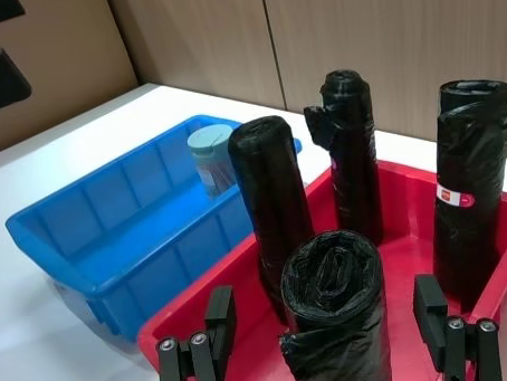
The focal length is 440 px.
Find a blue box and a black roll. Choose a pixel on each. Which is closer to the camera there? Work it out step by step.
Blue box: at (126, 236), depth: about 47.4 cm
Black roll: at (476, 107), depth: about 27.0 cm
Depths: 27.0 < 47.4
Answer: black roll
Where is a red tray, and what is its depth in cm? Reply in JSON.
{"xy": [257, 372], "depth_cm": 31.6}
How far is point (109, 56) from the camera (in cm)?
84.8
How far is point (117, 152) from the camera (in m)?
0.657
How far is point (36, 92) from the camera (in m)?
0.757
